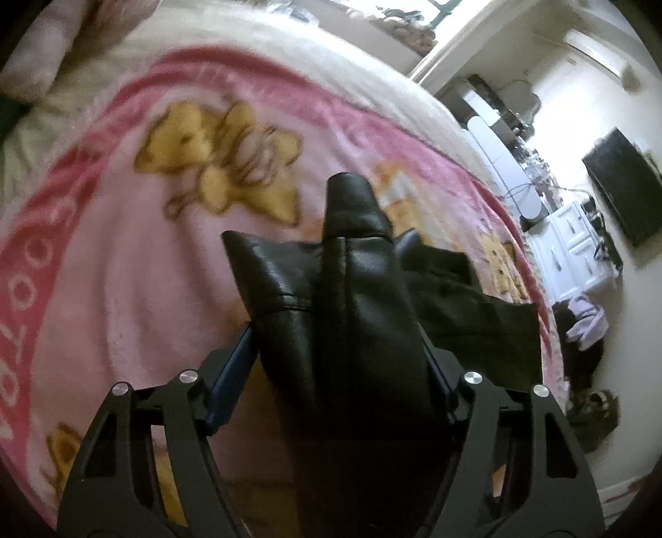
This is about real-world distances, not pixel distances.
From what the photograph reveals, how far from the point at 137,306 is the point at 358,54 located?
1388 millimetres

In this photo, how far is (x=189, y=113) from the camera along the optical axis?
0.25m

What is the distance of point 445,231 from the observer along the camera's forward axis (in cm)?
41.1

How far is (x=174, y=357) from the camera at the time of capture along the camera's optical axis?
5.63 inches

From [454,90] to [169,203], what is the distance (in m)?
3.05

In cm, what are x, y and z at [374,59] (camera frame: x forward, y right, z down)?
(107.0, 24.5, -113.3)

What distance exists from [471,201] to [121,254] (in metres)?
0.68

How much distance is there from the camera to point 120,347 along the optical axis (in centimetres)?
12.3

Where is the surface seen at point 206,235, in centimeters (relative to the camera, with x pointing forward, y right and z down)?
(19.5, -10.4, -2.4)

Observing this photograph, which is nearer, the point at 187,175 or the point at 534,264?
the point at 187,175

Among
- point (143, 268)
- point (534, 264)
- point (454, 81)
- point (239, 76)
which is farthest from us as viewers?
point (454, 81)

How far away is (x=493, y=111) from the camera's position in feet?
5.26

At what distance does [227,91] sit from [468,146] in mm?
1093

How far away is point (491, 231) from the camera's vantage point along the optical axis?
0.55 m

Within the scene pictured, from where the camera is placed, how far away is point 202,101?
270 millimetres

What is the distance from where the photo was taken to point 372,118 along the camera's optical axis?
0.49 m

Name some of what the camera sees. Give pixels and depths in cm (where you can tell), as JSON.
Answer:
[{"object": "pink teddy-bear blanket", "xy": [124, 257], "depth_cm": 15.2}, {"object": "black leather garment", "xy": [364, 290]}]
